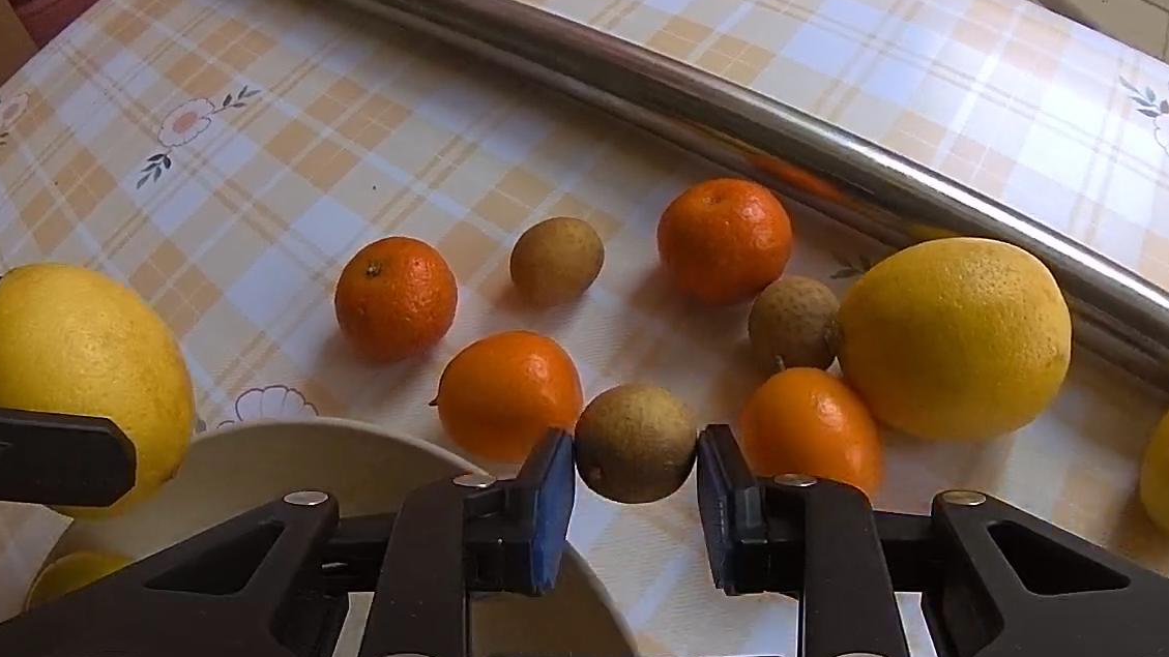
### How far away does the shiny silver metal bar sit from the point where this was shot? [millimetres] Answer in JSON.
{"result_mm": 228}

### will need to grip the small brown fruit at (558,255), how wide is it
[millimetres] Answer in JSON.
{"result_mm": 30}

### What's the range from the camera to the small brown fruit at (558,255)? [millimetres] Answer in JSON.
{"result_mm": 231}

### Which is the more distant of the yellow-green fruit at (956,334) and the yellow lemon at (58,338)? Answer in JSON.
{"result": "yellow-green fruit"}

